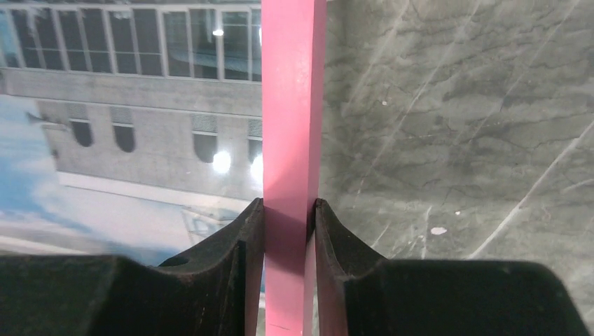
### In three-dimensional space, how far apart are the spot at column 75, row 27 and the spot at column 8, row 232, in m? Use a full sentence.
The distance separating the spot at column 75, row 27 and the spot at column 8, row 232 is roughly 0.209 meters.

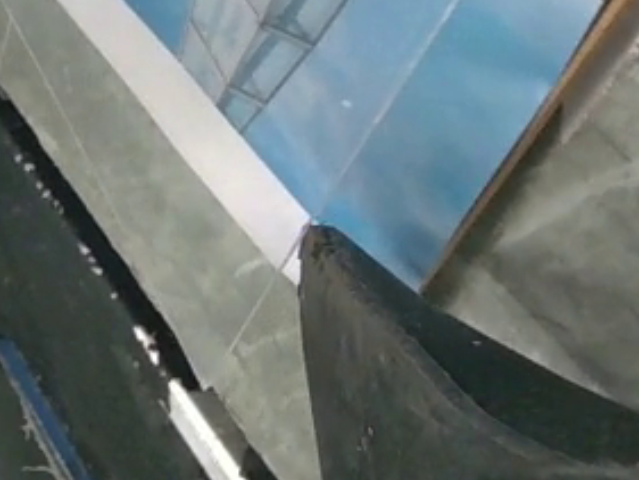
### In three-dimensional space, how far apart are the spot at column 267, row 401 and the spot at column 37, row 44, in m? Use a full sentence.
The distance separating the spot at column 267, row 401 and the spot at column 37, row 44 is roughly 0.109 meters.

